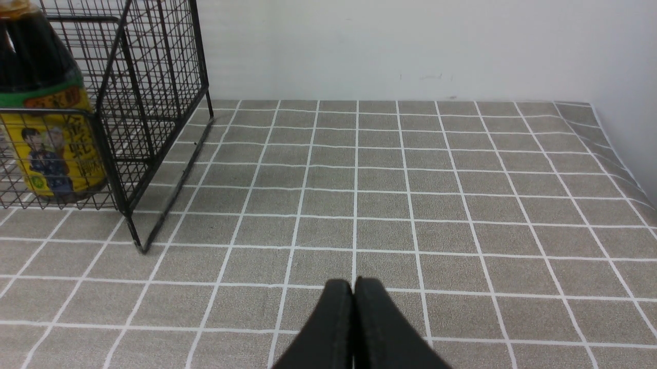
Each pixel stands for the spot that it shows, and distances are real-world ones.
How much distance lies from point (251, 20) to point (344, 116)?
148mm

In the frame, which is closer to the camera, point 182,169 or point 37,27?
point 37,27

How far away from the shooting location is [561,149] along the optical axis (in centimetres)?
48.0

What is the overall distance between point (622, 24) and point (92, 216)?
58.1 cm

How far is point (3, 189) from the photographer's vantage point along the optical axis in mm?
436

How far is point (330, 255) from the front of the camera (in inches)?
13.99

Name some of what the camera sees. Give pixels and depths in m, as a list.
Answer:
- short bottle [46,118]: 0.317 m

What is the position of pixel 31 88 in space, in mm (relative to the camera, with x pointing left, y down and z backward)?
(199, -68, -302)

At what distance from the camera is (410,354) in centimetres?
8.0

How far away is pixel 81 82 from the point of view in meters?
0.337

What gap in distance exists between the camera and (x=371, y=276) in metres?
0.337

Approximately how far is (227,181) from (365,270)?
6.86 inches

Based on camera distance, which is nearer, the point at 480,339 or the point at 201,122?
the point at 480,339

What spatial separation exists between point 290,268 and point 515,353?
0.160m

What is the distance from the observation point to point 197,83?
530mm

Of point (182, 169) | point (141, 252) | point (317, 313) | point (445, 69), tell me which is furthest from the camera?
point (445, 69)

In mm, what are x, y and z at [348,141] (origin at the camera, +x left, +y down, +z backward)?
(-11, -56, -503)

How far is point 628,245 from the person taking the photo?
361 millimetres
